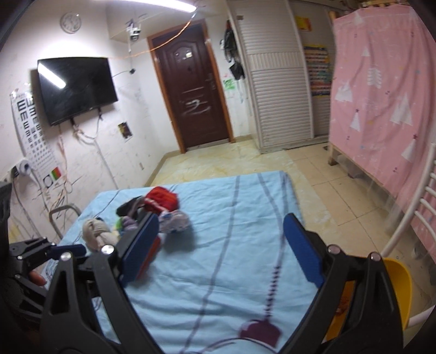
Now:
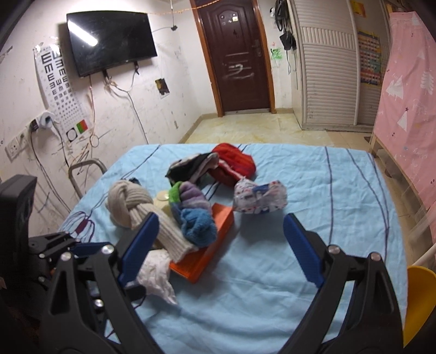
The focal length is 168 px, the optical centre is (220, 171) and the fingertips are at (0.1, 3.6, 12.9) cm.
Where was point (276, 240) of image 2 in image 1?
[185, 250]
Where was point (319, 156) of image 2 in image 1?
[229, 185]
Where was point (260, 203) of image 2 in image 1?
[168, 225]
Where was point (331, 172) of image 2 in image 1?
[236, 196]
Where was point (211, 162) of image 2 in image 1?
[139, 203]
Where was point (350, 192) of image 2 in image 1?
[249, 210]
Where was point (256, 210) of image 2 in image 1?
[168, 230]
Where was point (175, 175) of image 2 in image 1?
[120, 213]
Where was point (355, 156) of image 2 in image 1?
[266, 178]
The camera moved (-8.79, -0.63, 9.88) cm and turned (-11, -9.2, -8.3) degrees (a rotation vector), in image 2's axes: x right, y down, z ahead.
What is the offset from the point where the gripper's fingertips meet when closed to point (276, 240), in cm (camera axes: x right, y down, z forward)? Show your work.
Same point in image 1: (185, 250)
Lens distortion: too large to triangulate
Estimated depth ~ 16.2 cm
Right of the camera ~ 5.9 cm
Down from the camera ~ 7.3 cm
Offset = (right, down, depth) - fingertips = (5.9, 7.3, 16.2) - (0.1, 3.6, 12.9) = (5.8, 3.7, 3.3) cm
Would closing now pinch that exact spot? no
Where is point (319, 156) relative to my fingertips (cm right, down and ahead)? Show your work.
Same point in image 1: (229, 185)
Lens distortion: too large to triangulate
Estimated depth ~ 24.4 cm
Right of the camera ~ 16.4 cm
Down from the camera ~ -2.5 cm
Offset = (right, down, depth) - fingertips = (16.4, -2.5, 24.4) - (0.1, 3.6, 12.9) = (16.3, -6.1, 11.5) cm
Would closing now pinch that exact spot? no
